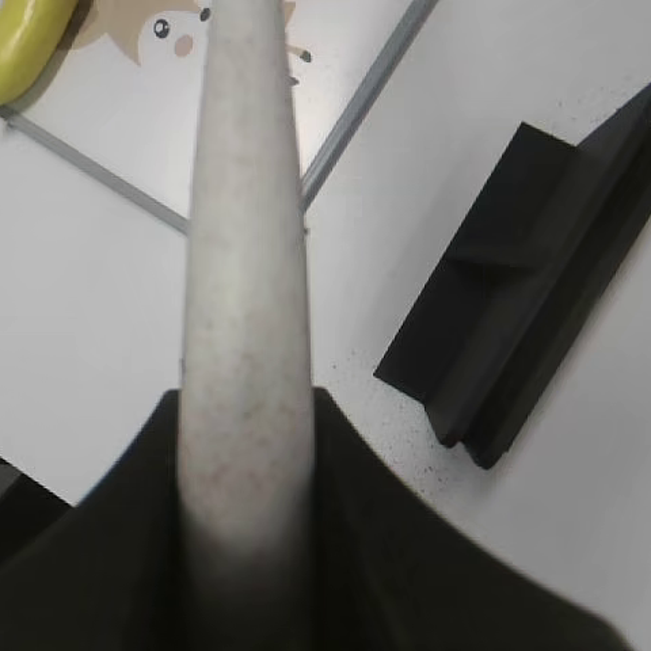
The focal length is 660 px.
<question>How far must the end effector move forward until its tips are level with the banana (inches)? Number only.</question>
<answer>12.0</answer>
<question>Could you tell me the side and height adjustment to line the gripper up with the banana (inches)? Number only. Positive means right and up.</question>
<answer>[-4.9, +1.8]</answer>
